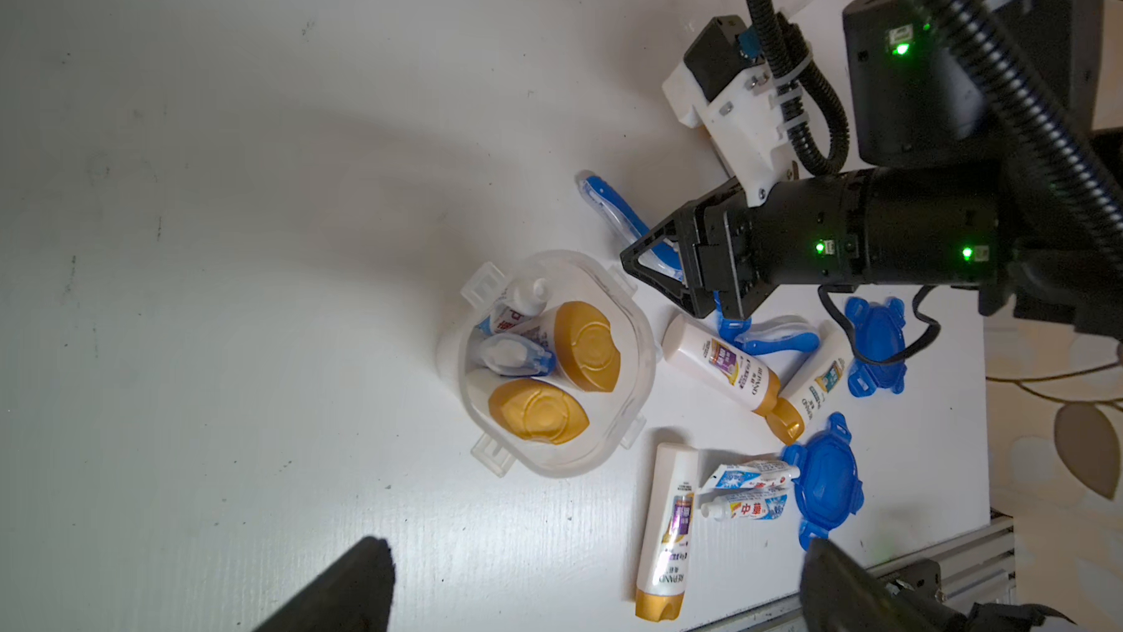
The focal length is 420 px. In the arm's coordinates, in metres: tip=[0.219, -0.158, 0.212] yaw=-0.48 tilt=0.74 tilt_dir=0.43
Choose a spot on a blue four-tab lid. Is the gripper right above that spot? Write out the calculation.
Blue four-tab lid: pixel (829, 491)
Where the gripper would land: (448, 435)
Error right in the image ≈ 0.359 m
Error up in the image ≈ -0.077 m
Image right, in the arm's axes = (cos(yaw), sin(yaw)) = (cos(-0.48), sin(-0.48)) = (0.887, -0.462)
Image up, in the arm's axes = (-sin(yaw), cos(yaw)) = (0.462, 0.887)
Move = error right × image right + error up × image up = 0.359 × (0.887, -0.462) + (-0.077) × (0.462, 0.887) = (0.283, -0.234) m
New position = tip + move = (0.219, -0.158) + (0.283, -0.234) = (0.502, -0.392) m
Distance to move = √(0.283² + (-0.234)²) = 0.367 m
Lined up (within 0.02 m)? 0.367 ≥ 0.02, so no
